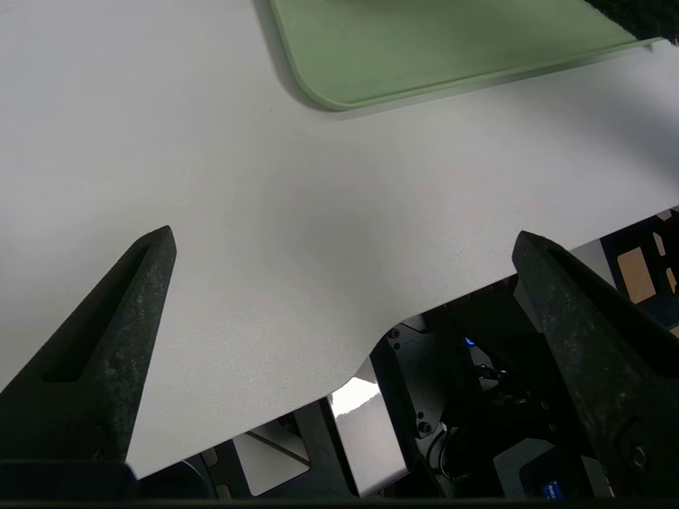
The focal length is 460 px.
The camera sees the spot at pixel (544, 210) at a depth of 14.3 inches.
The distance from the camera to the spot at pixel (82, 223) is 9.3 inches.
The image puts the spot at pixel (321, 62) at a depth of 11.7 inches.
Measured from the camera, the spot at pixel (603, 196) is 15.3 inches away.
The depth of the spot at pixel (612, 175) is 15.6 inches.
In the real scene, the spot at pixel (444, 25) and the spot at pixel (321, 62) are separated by 4.2 inches, point to point.
